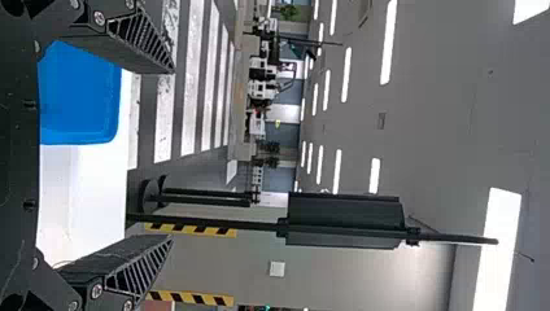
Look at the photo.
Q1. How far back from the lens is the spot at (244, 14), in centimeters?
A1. Roughly 595.9 centimeters.

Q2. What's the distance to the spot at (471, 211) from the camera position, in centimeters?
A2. Roughly 222.5 centimeters.

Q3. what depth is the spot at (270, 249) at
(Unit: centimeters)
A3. Roughly 228.2 centimeters.

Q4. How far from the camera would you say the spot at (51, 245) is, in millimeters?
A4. Roughly 373 millimeters.

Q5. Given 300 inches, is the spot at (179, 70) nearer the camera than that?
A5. Yep.

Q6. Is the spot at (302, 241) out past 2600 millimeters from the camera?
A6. Nope.

